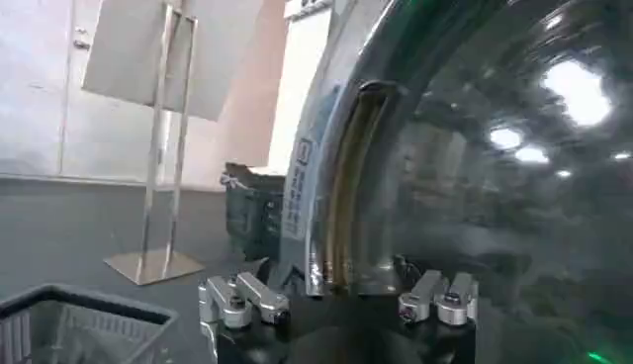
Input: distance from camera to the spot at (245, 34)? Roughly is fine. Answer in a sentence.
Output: Seen from the camera, the spot at (245, 34) lies at a depth of 1.5 m.
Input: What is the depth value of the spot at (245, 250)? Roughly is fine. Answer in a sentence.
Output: Measured from the camera, the spot at (245, 250) is 1.6 m away.
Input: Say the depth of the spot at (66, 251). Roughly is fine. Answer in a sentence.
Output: The distance between the lens and the spot at (66, 251) is 1.4 m.
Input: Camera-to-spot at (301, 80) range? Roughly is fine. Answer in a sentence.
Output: The distance between the camera and the spot at (301, 80) comes out to 2.2 m.
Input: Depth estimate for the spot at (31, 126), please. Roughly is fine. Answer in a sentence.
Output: The depth of the spot at (31, 126) is 2.5 m.
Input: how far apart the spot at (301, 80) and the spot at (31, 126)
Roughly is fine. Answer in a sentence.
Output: The Euclidean distance from the spot at (301, 80) to the spot at (31, 126) measures 2.2 m.
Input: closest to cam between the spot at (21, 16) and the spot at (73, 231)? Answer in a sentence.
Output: Of the spot at (21, 16) and the spot at (73, 231), nearest the camera position is the spot at (73, 231).
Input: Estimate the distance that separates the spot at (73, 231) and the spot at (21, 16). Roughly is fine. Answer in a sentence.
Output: A string stretched from the spot at (73, 231) to the spot at (21, 16) would measure 1.9 m.
